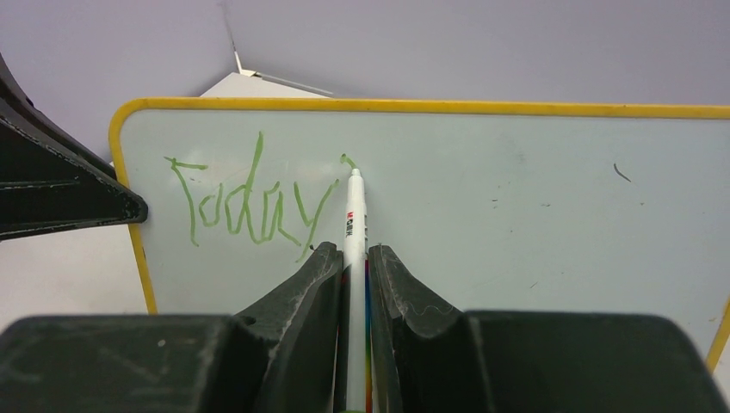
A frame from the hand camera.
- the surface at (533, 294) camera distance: 21 cm
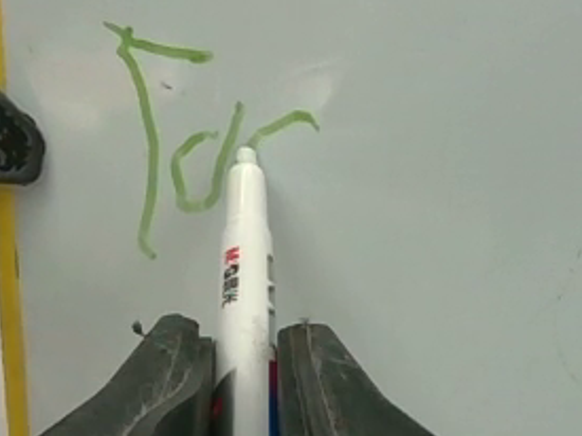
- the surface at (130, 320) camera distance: 22 cm
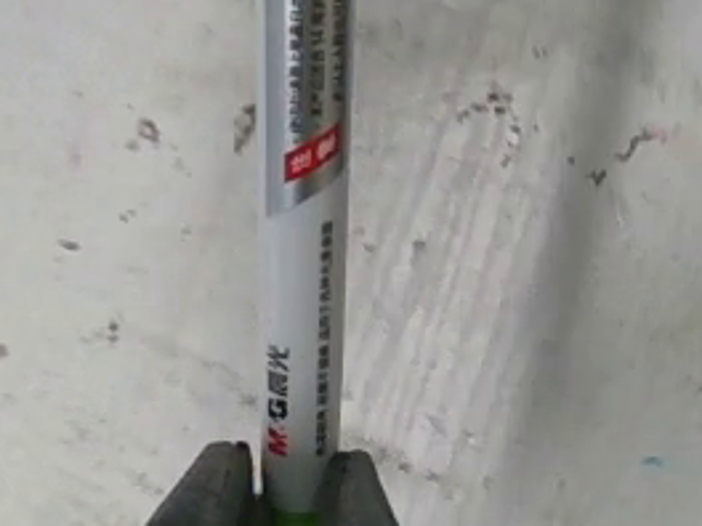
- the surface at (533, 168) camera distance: 23 cm
